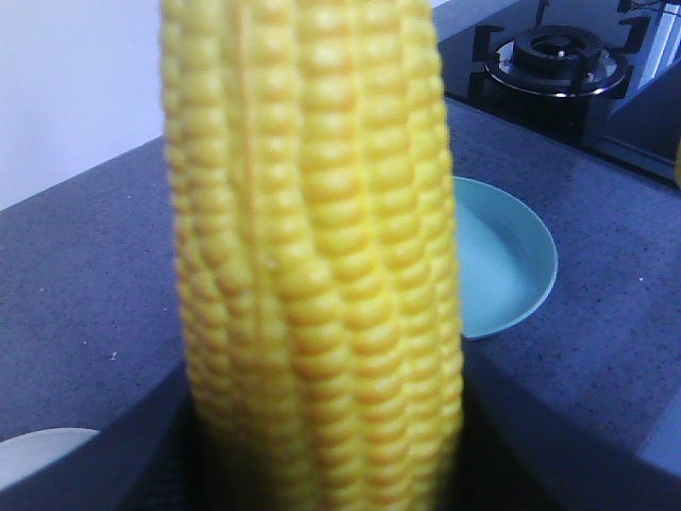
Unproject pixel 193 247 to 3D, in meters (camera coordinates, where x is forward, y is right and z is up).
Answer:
(0.081, -0.021, -0.002)

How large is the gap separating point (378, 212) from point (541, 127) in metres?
0.663

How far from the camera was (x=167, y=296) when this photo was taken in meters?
0.486

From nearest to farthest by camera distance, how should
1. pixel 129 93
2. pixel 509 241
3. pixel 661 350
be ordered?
pixel 661 350 < pixel 509 241 < pixel 129 93

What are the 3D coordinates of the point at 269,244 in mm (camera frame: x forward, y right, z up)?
(75, -8, -1)

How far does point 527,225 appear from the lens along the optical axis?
51.3 centimetres

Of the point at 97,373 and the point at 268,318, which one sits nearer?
the point at 268,318

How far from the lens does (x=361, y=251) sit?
7.6 centimetres

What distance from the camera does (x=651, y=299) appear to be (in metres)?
0.470

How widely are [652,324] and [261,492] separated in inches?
18.28

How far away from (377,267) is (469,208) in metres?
0.492

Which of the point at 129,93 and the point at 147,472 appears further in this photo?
the point at 129,93

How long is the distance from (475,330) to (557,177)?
0.260 metres

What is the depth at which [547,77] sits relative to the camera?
2.336 feet

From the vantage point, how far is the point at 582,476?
0.210 ft

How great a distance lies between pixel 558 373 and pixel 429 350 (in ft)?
1.262

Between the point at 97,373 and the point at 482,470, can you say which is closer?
the point at 482,470

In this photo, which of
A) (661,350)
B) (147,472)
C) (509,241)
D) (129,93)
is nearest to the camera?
(147,472)

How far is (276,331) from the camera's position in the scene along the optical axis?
7.8 centimetres

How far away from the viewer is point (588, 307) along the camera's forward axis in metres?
0.465

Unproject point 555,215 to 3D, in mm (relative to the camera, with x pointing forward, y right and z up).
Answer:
(553, 237, 20)

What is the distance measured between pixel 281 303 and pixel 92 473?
0.032 m

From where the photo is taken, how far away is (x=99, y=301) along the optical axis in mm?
489
